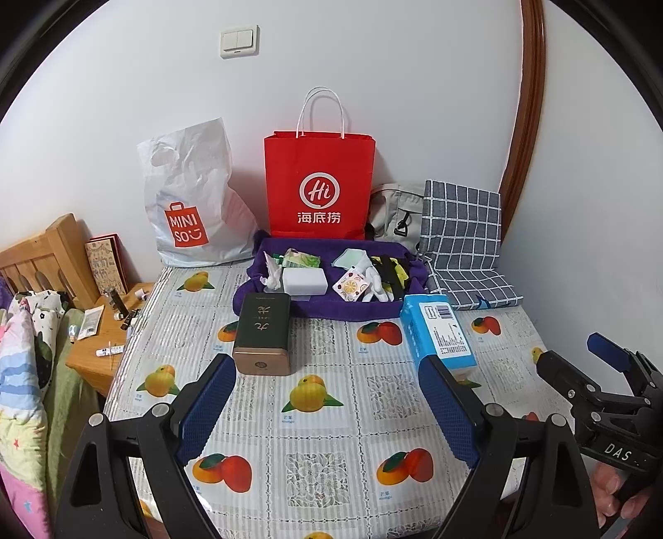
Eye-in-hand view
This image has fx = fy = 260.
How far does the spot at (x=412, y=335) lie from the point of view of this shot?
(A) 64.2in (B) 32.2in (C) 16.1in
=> (C)
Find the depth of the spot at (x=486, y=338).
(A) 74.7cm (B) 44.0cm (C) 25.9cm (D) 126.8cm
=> (B)
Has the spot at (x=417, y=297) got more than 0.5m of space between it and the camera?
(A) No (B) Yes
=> (A)
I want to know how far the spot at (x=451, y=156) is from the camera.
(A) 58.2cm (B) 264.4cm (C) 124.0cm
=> (A)
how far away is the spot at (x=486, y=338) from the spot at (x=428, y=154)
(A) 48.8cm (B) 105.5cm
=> (A)
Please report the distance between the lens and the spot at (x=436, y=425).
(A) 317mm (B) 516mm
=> (A)
